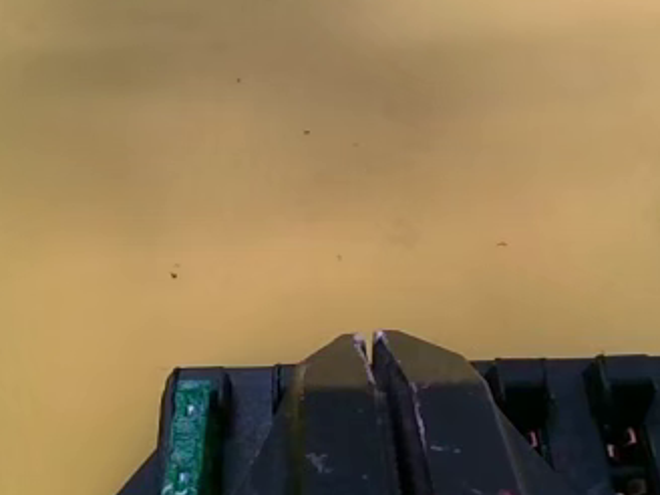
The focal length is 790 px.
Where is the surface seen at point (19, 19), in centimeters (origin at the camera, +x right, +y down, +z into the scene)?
(-8.4, -6.1, 21.2)

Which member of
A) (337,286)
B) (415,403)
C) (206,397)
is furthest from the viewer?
(337,286)

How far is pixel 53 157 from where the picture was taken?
0.607 ft

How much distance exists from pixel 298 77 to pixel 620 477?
0.122 m

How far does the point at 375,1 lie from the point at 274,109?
0.047 meters

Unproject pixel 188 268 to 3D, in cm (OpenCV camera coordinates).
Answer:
(-3.0, 0.5, 16.9)

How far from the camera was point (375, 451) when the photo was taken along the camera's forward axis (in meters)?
0.069

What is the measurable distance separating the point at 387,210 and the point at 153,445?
73 mm

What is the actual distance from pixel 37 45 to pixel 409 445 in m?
0.175

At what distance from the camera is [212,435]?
12.5 centimetres

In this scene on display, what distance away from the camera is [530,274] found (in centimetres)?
17.0

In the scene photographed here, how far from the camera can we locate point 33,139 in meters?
0.188

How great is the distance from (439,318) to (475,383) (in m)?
0.086

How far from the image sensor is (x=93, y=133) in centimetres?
18.9

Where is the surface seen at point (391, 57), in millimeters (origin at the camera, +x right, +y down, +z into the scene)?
(16, -48, 205)

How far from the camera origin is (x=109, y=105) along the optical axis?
0.638 ft

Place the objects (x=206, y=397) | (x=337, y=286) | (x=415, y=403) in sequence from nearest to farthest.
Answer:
(x=415, y=403), (x=206, y=397), (x=337, y=286)

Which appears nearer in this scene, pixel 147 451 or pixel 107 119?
pixel 147 451

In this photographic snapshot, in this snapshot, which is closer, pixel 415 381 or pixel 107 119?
pixel 415 381

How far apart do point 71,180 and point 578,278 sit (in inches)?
4.54

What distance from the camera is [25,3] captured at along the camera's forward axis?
215 millimetres

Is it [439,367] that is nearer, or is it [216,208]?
[439,367]

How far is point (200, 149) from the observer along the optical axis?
0.187 metres
